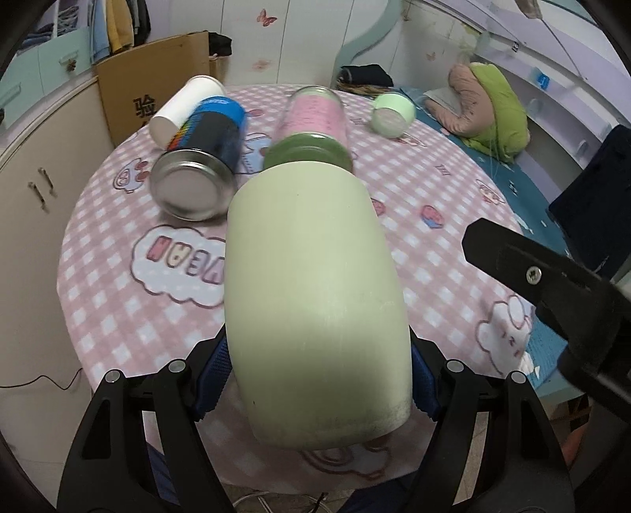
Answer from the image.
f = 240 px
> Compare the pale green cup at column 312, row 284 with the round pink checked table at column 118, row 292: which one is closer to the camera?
the pale green cup
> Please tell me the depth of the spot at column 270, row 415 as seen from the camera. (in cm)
6.4 cm
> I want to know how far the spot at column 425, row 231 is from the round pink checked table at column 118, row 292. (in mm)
252 mm
